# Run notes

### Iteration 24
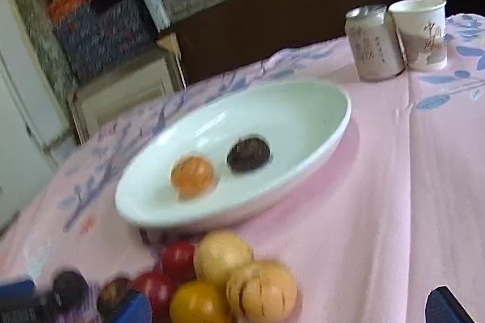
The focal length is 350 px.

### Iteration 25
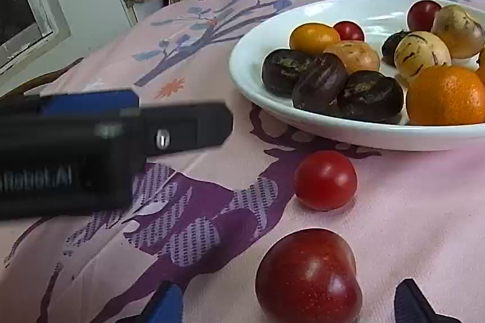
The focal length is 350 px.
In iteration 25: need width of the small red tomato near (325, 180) 3.0 centimeters, roughly.
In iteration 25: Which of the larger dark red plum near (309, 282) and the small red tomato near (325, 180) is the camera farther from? I'd go with the small red tomato.
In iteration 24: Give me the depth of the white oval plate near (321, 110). Somewhere near 36.0 centimeters.
